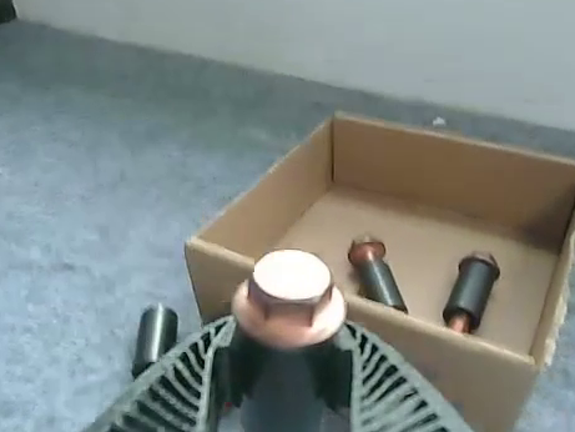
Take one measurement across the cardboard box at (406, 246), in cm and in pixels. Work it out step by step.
Physical size ~ 16.0 cm
Opposite edges: (258, 183), (563, 314)
Size in pixels = sqrt((563 - 258)**2 + (314 - 183)**2) = 332 px
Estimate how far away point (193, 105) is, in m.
0.489
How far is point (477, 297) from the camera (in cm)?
26.7
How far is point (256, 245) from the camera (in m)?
0.307
